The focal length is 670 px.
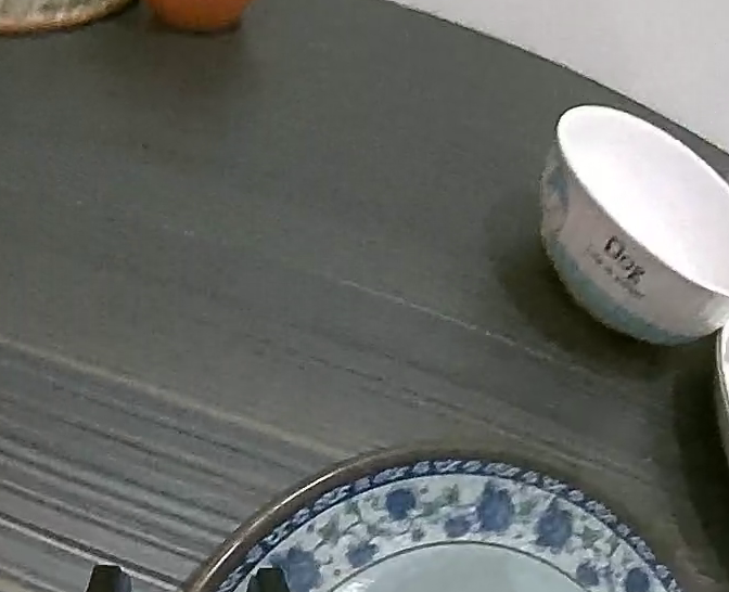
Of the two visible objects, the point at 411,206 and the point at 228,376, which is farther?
the point at 411,206

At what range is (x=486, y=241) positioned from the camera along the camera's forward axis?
1.008 feet

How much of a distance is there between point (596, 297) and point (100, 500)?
0.20 meters

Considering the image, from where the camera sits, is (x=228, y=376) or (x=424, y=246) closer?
(x=228, y=376)

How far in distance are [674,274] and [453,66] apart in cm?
24.0

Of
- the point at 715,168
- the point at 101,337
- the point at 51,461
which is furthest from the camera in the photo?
the point at 715,168

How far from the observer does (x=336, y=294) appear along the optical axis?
258 mm

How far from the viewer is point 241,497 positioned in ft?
0.63

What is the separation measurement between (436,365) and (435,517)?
0.07 meters

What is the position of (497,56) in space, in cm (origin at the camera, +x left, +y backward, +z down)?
(-10.1, -45.7, -17.1)

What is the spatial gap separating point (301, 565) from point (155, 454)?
2.31 inches

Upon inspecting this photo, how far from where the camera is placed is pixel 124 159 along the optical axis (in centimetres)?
28.0

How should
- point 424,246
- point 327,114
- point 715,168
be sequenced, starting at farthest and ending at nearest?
point 715,168 → point 327,114 → point 424,246

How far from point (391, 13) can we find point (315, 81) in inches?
5.44

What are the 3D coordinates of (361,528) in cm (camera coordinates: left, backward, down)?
(-0.1, -18.0, 6.4)

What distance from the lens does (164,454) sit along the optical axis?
7.63 inches

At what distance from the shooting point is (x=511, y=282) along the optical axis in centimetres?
29.3

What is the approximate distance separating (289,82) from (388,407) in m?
0.20

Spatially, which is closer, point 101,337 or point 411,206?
point 101,337

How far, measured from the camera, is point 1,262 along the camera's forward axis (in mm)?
226

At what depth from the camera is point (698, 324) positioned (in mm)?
254

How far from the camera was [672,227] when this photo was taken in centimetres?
31.5

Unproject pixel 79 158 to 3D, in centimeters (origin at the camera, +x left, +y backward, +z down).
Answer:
(12.1, -27.4, -6.4)
